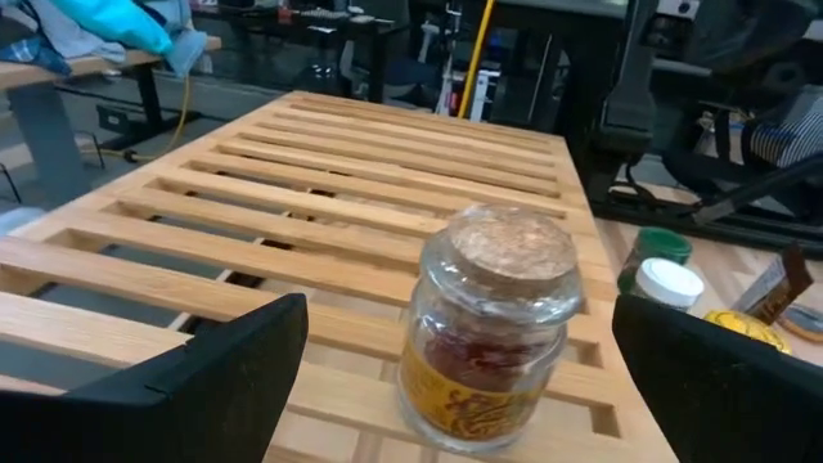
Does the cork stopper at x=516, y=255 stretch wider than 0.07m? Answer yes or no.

No.

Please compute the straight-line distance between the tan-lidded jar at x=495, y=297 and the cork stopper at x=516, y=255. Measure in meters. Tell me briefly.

About 0.011m.

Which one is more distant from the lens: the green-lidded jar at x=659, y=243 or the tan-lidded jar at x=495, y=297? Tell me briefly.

The green-lidded jar is more distant.

